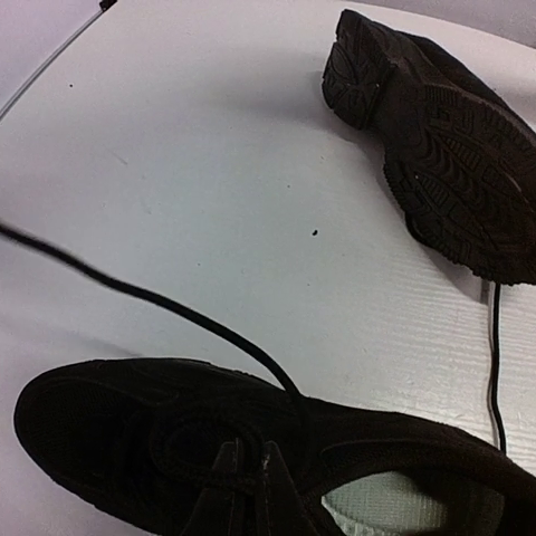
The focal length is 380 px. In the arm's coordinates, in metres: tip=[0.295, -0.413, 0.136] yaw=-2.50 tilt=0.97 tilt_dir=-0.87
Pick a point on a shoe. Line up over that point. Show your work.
Shoe: pixel (487, 192)
Going straight down, the gripper lands at: (274, 457)
Offset right in the image ~ 0.135 m
Offset up in the image ~ 0.130 m
Image right, in the arm's axes = (cos(yaw), sin(yaw)) = (cos(-2.50), sin(-2.50)) = (-0.801, -0.598)
Image up, in the arm's axes = (-sin(yaw), cos(yaw)) = (0.598, -0.801)
Move = offset right * image right + offset up * image up = 0.135 * (-0.801, -0.598) + 0.130 * (0.598, -0.801) = (-0.030, -0.185) m
Goal = tip + move = (0.295, -0.413) + (-0.030, -0.185) = (0.265, -0.598) m
Distance to move = sqrt((-0.030)**2 + (-0.185)**2) = 0.187 m
Already lined up (within 0.02 m)? 0.187 >= 0.02, so no
